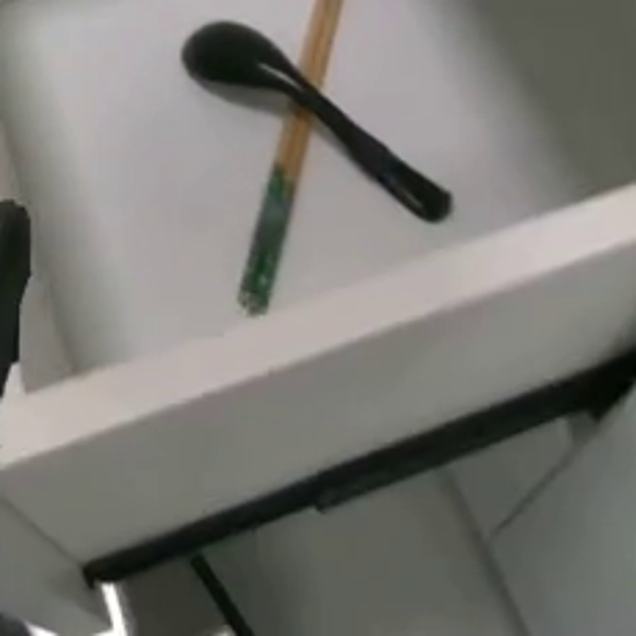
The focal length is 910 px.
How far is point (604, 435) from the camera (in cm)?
41.3
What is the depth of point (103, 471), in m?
0.282
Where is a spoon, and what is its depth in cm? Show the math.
Position in the image: (236, 56)
Edges: (192, 33), (450, 194)
Span in the image = √((450 - 192)² + (194 - 33)²) = 304 px
True span ≈ 16.2 cm
Distance = focal length · true span / span in the image = 910 · 16.2 / 304 = 48.5 cm
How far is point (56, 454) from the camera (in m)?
0.255
